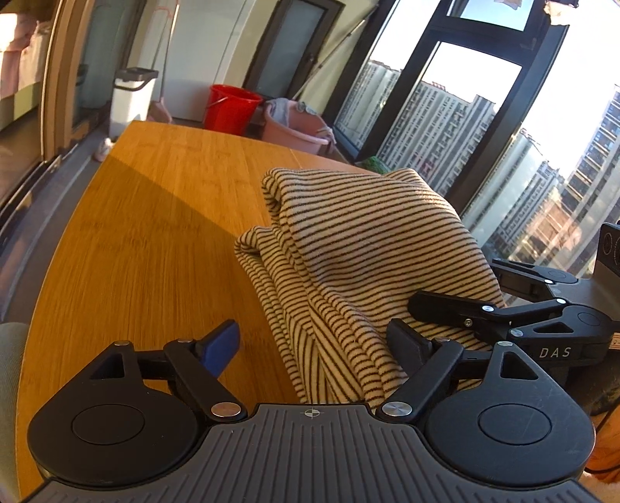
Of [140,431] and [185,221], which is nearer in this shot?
[140,431]

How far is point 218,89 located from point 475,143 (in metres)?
1.525

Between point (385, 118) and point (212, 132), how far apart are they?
130.3 centimetres

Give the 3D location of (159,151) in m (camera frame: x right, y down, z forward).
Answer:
(-0.185, -0.127, 0.303)

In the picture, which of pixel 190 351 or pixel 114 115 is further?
pixel 114 115

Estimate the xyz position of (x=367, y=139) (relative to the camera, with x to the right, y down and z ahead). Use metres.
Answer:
(0.328, -0.660, 1.531)

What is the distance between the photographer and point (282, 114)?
1687 millimetres

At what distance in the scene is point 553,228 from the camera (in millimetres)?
695

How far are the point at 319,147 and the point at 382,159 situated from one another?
36.3cm

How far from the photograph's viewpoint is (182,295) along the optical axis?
0.178 m

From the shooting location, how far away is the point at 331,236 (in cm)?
16.3

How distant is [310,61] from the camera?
1689 millimetres

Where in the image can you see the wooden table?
(154,216)

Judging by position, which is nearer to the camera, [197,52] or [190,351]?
[190,351]

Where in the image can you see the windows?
(445, 128)

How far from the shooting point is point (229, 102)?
4.836 feet

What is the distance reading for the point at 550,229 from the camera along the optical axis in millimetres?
703

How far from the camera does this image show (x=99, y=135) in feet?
3.733

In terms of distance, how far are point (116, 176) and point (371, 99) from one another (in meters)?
1.755
